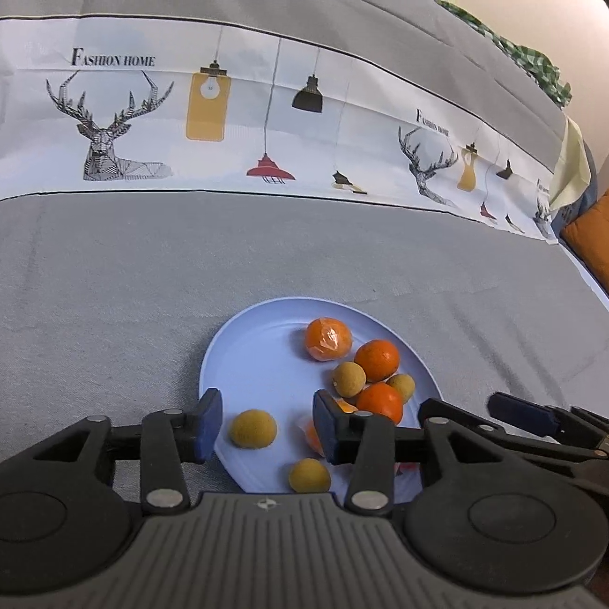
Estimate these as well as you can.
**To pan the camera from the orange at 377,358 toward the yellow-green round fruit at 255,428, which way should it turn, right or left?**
Left

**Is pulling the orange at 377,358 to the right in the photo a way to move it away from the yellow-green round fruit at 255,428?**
Yes

